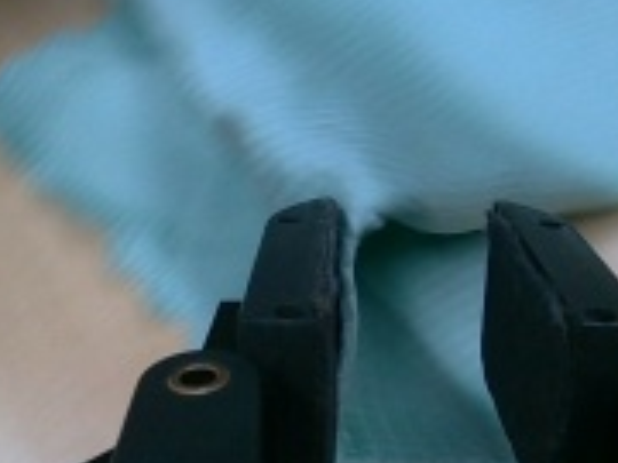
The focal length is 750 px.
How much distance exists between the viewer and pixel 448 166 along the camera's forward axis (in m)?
0.160

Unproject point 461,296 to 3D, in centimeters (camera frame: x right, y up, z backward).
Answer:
(3.1, -1.3, -15.1)

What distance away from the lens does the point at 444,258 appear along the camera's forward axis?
0.159 m

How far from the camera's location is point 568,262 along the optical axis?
0.082 metres

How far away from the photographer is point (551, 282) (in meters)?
0.079

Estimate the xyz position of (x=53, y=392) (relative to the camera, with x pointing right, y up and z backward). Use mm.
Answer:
(-53, -34, -159)

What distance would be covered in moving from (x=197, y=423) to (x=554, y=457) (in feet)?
0.118

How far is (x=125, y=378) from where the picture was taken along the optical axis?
0.519ft

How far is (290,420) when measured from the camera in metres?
0.075

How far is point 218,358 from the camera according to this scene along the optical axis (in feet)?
0.242

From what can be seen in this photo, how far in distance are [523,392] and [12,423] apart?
115 mm

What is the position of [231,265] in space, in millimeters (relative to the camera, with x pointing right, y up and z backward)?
(-17, -8, -171)

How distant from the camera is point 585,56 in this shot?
0.575 feet

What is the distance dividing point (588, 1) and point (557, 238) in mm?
121

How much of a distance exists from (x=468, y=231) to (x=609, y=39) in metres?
0.064

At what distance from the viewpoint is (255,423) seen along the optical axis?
65 millimetres

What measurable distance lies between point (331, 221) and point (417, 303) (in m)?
0.062

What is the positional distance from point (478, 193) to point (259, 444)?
0.345 feet
